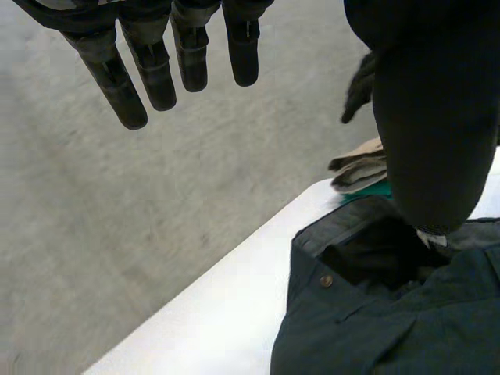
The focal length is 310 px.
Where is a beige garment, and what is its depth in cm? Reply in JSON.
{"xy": [360, 168], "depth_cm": 63.7}
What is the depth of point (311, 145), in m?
1.039
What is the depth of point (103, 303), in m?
0.635
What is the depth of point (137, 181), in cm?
70.0
